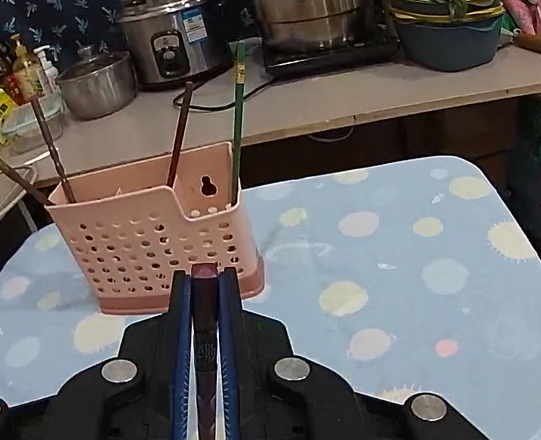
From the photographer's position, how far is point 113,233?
0.394 meters

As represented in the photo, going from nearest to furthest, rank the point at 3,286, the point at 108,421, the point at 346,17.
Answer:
the point at 108,421 → the point at 3,286 → the point at 346,17

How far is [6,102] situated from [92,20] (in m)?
0.371

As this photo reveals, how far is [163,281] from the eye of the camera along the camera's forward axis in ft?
1.403

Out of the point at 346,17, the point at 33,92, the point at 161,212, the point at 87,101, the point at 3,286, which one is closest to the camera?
the point at 161,212

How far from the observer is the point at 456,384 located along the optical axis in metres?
0.311

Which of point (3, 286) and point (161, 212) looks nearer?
point (161, 212)

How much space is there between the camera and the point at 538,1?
0.712 meters

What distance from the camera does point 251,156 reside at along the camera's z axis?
77.1 centimetres

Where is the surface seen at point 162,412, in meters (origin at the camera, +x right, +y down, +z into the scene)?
(-0.017, 0.034, 0.069)

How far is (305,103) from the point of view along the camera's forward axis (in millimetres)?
745

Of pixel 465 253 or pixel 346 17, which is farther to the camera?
pixel 346 17

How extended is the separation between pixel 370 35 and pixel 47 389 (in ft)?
2.781

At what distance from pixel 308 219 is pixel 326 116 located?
0.229 metres

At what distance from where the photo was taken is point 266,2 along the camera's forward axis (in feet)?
2.602

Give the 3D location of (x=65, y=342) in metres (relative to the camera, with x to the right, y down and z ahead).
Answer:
(-0.218, 0.138, 0.430)

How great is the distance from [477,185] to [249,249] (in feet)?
0.984

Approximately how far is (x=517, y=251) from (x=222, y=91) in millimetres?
662

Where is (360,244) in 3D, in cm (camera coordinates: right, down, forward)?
(9.9, 2.7, 47.4)

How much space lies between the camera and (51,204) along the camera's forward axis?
38.9 centimetres

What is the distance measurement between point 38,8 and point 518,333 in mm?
1370

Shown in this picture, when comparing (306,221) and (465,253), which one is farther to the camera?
(306,221)

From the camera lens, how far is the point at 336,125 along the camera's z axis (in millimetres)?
678
